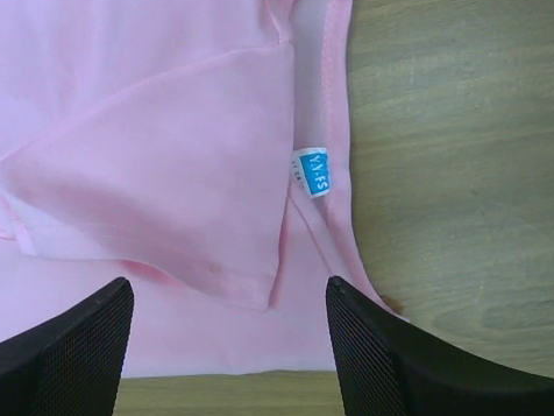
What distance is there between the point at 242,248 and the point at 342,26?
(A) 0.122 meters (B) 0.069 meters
(A)
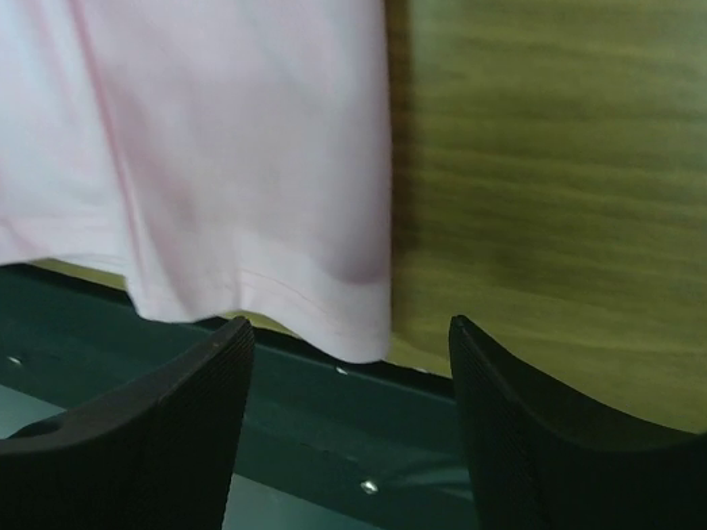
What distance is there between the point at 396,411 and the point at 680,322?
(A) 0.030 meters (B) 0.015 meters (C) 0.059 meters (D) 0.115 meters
(D)
